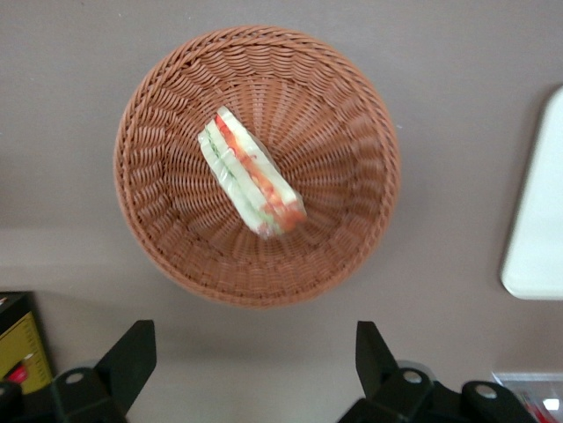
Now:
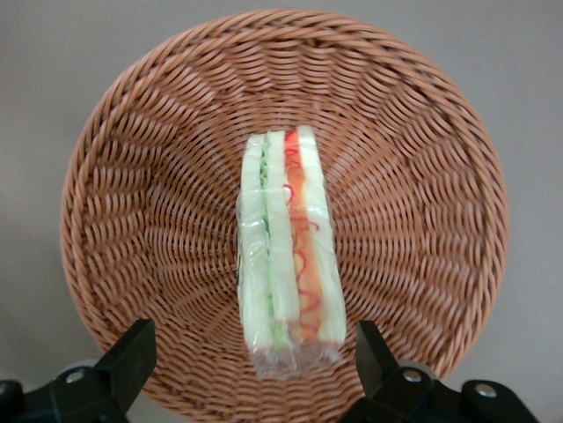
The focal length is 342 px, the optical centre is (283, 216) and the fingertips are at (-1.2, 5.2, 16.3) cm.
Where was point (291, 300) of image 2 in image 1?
[259, 198]
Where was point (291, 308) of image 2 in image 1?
[261, 201]
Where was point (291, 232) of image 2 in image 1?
[244, 167]
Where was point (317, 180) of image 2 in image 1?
[242, 133]
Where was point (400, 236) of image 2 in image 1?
[322, 124]
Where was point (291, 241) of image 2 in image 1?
[245, 172]
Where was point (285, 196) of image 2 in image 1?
[231, 152]
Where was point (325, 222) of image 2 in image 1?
[257, 151]
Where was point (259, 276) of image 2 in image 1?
[239, 198]
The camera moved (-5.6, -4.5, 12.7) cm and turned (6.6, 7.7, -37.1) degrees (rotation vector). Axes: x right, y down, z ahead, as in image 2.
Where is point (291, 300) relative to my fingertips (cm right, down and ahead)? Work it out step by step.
Same point in image 1: (259, 198)
Lens distortion: small
With the camera's turn undone = (259, 198) rotated by (-6.6, -7.7, 37.1) degrees = (219, 209)
Parallax in y = 209 - 300 = -91 px
Pixels from centre = 209 - 216 = -7 px
Depth = (focal length * move down - pixels from centre * move ahead) / parallax = (342 * (-4.5) - (-7) * 12.7) / (-91) = (-1539 - (-88.9)) / (-91) = -1450.1 / (-91) = 15.9 cm
Right of the camera = (x - centre x) * depth / focal length = (291 - 283) * 15.9 / 342 = 0.4 cm
Down from the camera = (y - centre y) * depth / focal length = (300 - 216) * 15.9 / 342 = 3.9 cm
Offset = (right, down, depth) - fingertips = (0.4, 3.9, 15.9) - (-1.2, 5.2, 16.3) = (1.6, -1.3, -0.4) cm
Between the fingers? maybe
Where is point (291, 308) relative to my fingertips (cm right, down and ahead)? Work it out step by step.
Same point in image 1: (261, 201)
Lens distortion: small
With the camera's turn undone = (261, 201) rotated by (-6.6, -7.7, 37.1) degrees = (219, 213)
Parallax in y = 213 - 308 = -95 px
Pixels from centre = 213 - 216 = -3 px
Depth = (focal length * move down - pixels from centre * move ahead) / parallax = (342 * (-4.5) - (-3) * 12.7) / (-95) = (-1539 - (-38.1)) / (-95) = -1500.9 / (-95) = 15.8 cm
Right of the camera = (x - centre x) * depth / focal length = (291 - 283) * 15.8 / 342 = 0.4 cm
Down from the camera = (y - centre y) * depth / focal length = (308 - 216) * 15.8 / 342 = 4.3 cm
Offset = (right, down, depth) - fingertips = (0.4, 4.3, 15.8) - (-1.2, 5.2, 16.3) = (1.6, -0.9, -0.5) cm
Between the fingers? maybe
